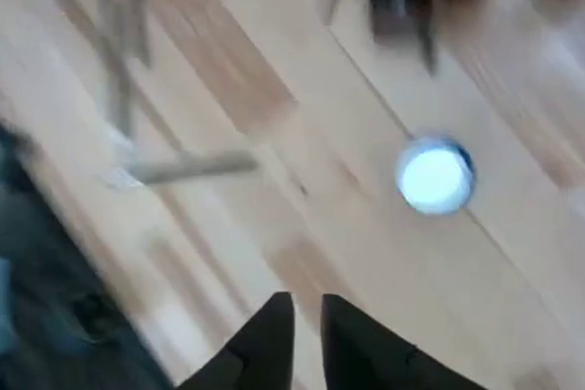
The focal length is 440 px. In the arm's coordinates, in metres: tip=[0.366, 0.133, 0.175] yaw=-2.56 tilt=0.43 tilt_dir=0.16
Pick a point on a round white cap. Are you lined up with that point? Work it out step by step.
Round white cap: at (434, 172)
Going straight down, the gripper lands at: (396, 214)
Error right in the image ≈ 0.024 m
Error up in the image ≈ 0.032 m
Image right, in the arm's axes = (cos(yaw), sin(yaw)) = (cos(-2.56), sin(-2.56)) = (-0.836, -0.549)
Image up, in the arm's axes = (-sin(yaw), cos(yaw)) = (0.549, -0.836)
Move = error right × image right + error up × image up = 0.024 × (-0.836, -0.549) + 0.032 × (0.549, -0.836) = (-0.002, -0.040) m
Target = tip + move = (0.366, 0.133) + (-0.002, -0.040) = (0.364, 0.093) m
Length of the move = √((-0.002)² + (-0.040)²) = 0.040 m
Lined up (within 0.02 m)? 0.040 ≥ 0.02, so no
